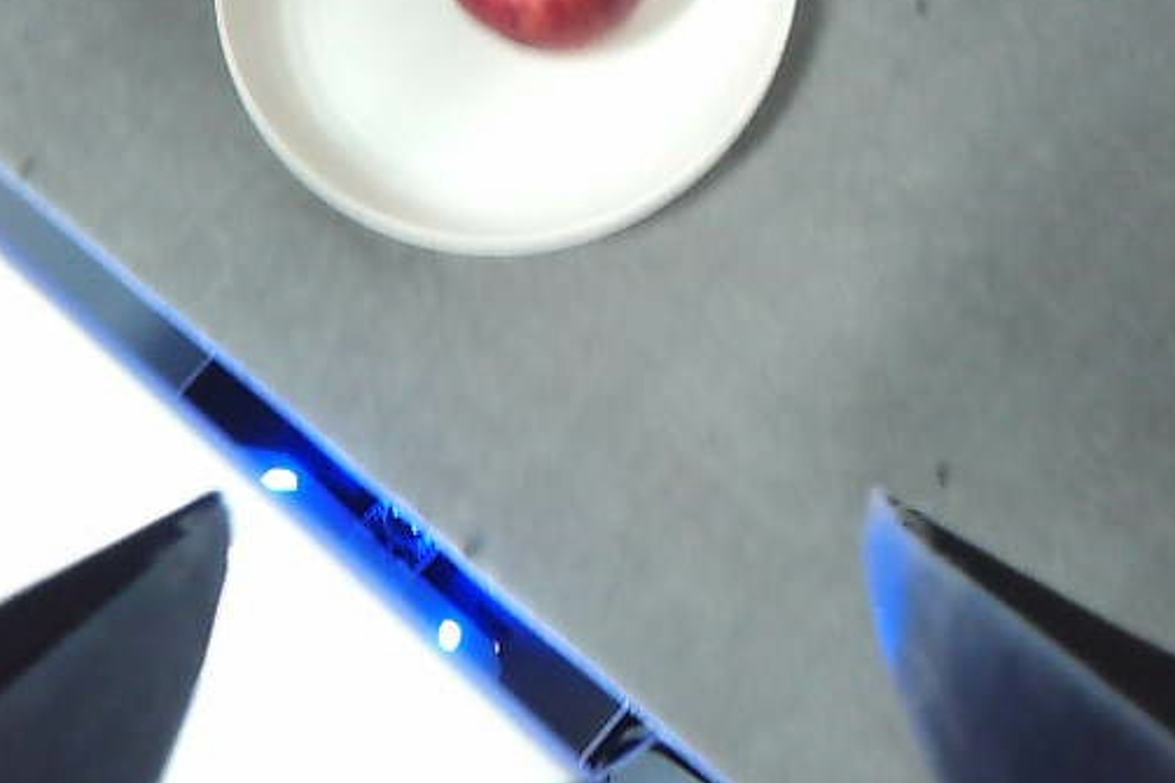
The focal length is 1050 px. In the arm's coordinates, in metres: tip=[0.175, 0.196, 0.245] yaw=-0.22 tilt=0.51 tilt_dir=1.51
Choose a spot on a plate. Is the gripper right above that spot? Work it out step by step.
Plate: pixel (461, 139)
Where the gripper would land: (622, 482)
Error right in the image ≈ -0.058 m
Error up in the image ≈ 0.120 m
Image right, in the arm's axes = (cos(yaw), sin(yaw)) = (cos(-0.22), sin(-0.22)) = (0.976, -0.218)
Image up, in the arm's axes = (-sin(yaw), cos(yaw)) = (0.218, 0.976)
Move = error right × image right + error up × image up = -0.058 × (0.976, -0.218) + 0.120 × (0.218, 0.976) = (-0.030, 0.130) m
Target = tip + move = (0.175, 0.196) + (-0.030, 0.130) = (0.145, 0.326) m
Distance to move = √((-0.030)² + 0.130²) = 0.133 m
Lined up (within 0.02 m)? 0.133 ≥ 0.02, so no
